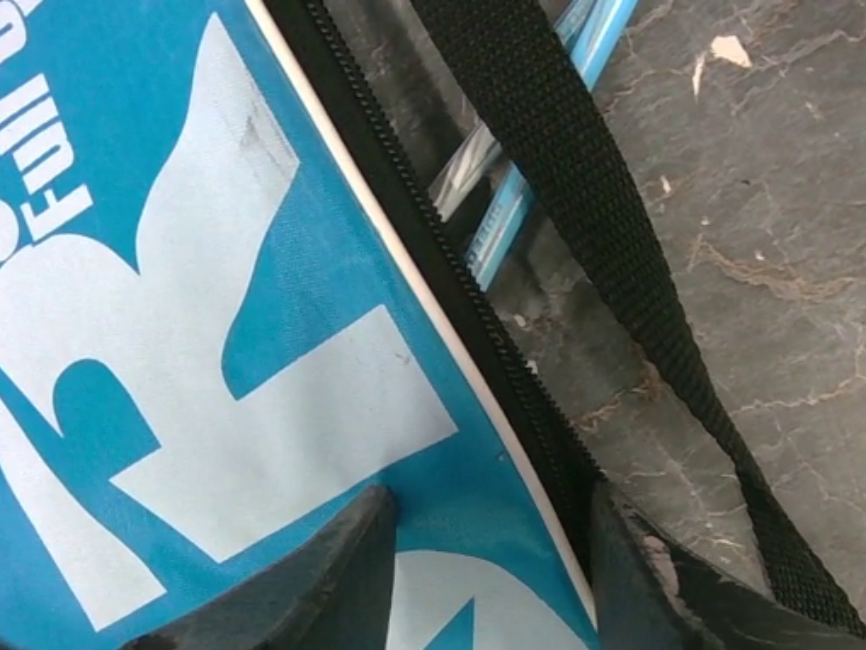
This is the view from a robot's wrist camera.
the blue cover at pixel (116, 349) left-right offset from the jaws ... Left: 8.1 centimeters
fingertip plane to the blue cover ... 3.1 centimeters
gap fingertips the black strap ... 8.3 centimeters
